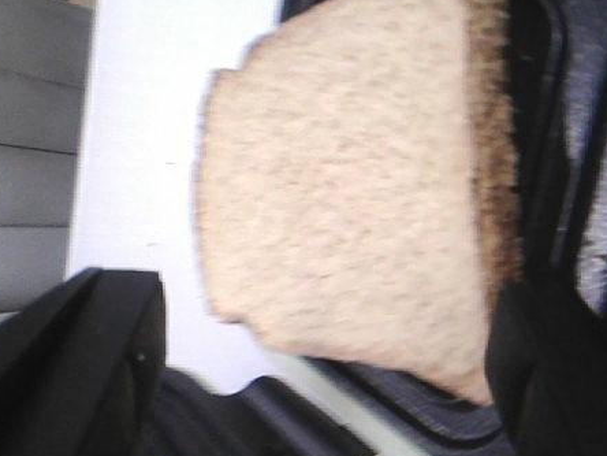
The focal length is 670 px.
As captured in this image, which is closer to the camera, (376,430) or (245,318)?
(376,430)

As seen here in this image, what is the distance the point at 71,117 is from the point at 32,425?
1070 millimetres

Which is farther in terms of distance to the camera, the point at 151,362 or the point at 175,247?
the point at 175,247

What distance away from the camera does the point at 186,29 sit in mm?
415

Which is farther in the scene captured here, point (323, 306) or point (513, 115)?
point (323, 306)

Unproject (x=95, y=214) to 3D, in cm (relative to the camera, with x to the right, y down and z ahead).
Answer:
(-16.2, -1.1, 53.1)

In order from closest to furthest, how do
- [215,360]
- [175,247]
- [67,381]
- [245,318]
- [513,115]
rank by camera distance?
[67,381] < [513,115] < [245,318] < [215,360] < [175,247]

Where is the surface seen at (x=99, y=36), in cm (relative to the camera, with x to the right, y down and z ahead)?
(-16.4, -15.3, 53.6)

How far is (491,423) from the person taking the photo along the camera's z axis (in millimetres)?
166

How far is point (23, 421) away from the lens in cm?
8.2

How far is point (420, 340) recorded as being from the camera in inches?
6.65

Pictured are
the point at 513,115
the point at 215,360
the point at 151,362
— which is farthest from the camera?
the point at 215,360

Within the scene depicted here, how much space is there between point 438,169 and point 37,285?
3.290 feet

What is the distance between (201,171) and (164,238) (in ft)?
0.605

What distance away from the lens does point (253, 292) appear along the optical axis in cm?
23.4

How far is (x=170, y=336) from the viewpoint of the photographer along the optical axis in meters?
0.428

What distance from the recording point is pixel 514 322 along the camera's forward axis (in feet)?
0.331

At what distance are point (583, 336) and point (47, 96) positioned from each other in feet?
3.476

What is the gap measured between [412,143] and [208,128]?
107 mm

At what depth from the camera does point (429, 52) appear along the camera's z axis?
16.5cm

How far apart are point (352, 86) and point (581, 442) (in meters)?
0.131

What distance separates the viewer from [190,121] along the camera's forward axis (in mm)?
409

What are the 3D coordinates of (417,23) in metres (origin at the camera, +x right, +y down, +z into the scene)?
(0.029, -0.052, 0.168)
